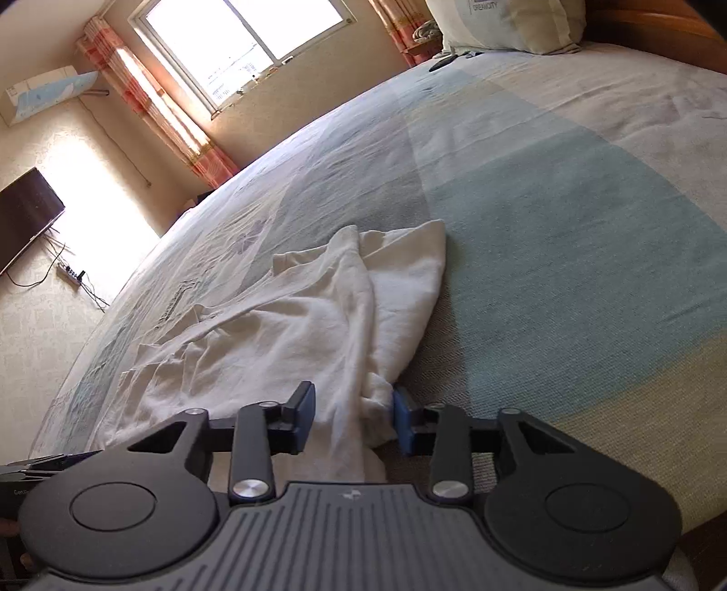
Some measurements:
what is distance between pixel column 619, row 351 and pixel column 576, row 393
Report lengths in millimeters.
27 millimeters
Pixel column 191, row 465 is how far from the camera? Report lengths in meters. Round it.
0.07 meters
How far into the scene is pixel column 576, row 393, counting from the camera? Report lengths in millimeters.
115 millimeters
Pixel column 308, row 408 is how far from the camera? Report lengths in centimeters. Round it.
12 centimeters
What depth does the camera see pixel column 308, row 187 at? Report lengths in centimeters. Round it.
53 centimeters
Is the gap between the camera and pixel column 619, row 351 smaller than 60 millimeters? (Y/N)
N
